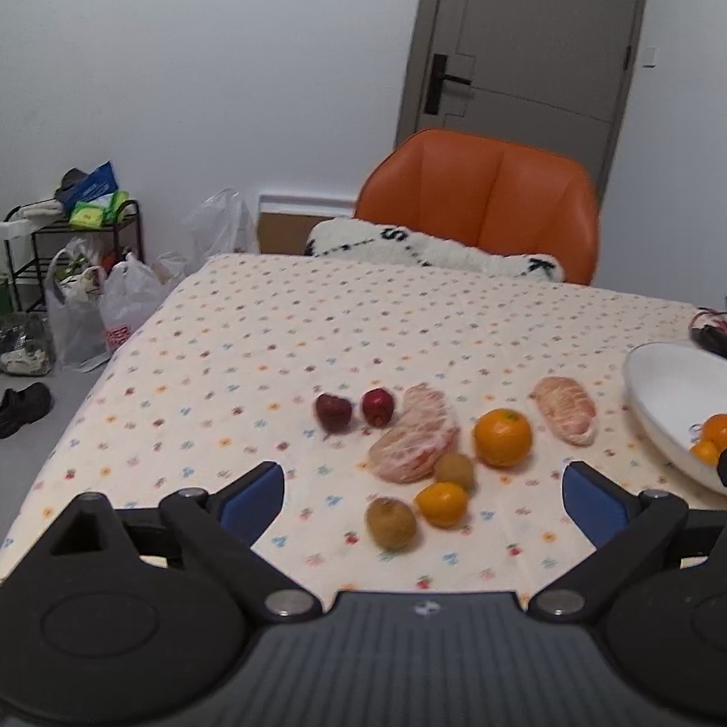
Prompt: In the actual world, the small orange at column 443, row 503 is how far from the large orange at column 502, row 437? Use m. Roughly is fine. Just the number.
Response: 0.06

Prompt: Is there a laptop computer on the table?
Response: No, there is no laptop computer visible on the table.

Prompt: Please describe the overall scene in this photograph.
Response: The photograph shows an indoor room in which various fruits and peeled fruit segments rest on a table covered with a patterned cloth. A chair stands at the far side of the table in front of a pale wall and a closed door, while a dark rack and plastic bags are visible to the left. Part of a black gripper occupies the foreground.

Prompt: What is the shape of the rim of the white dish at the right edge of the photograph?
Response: Rounded, partly cut off

Prompt: Is the large orange at column 502, row 437's width under 0.05 m? (Y/N)
Response: Y

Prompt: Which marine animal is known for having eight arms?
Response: The octopus

